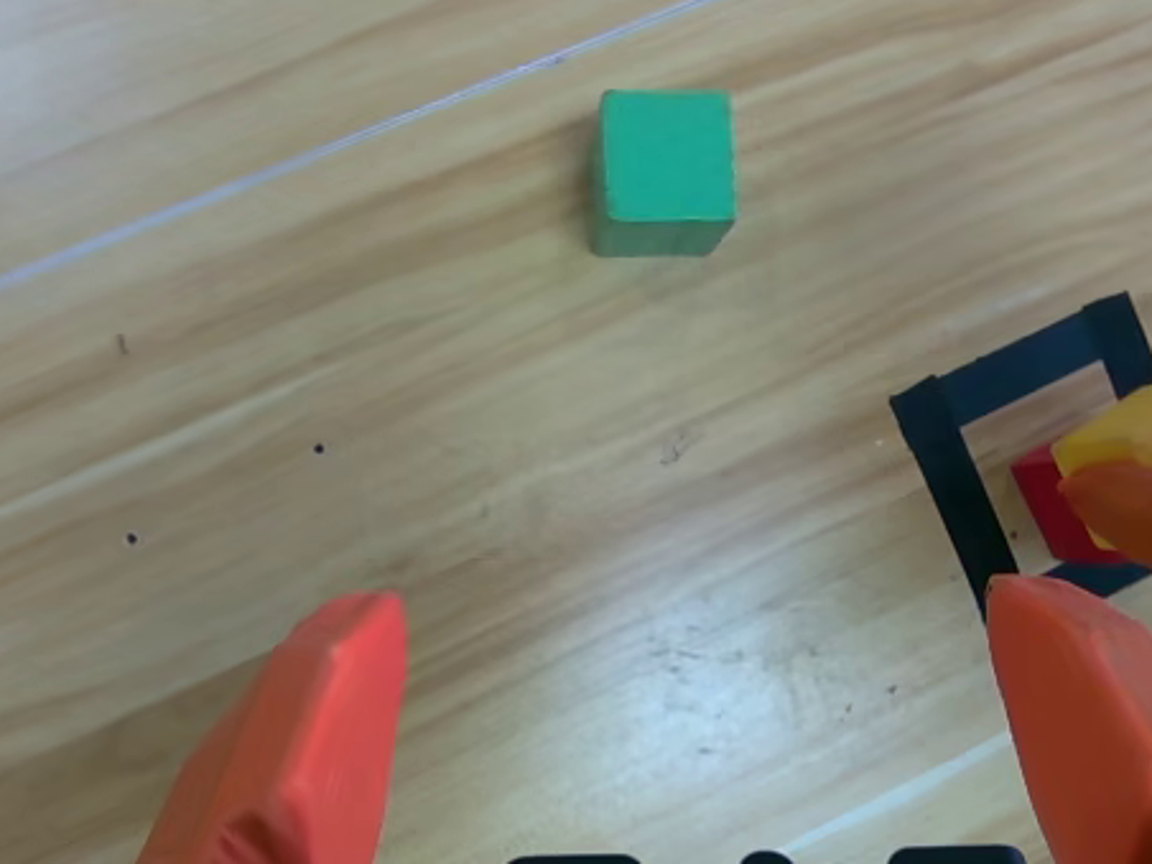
Looking at the green cube at (x=666, y=169), how wide is it?
[A] 4 cm [B] 2 cm
A
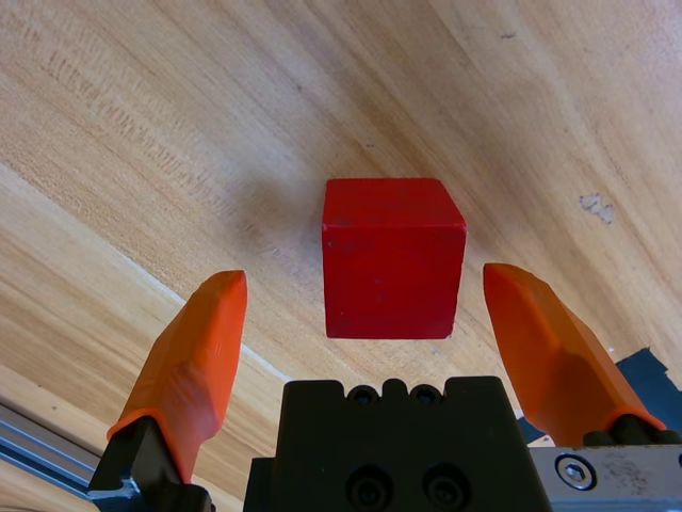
Looking at the red cube at (x=393, y=257), how wide is it?
[A] 1 cm [B] 7 cm [C] 4 cm [D] 2 cm
C
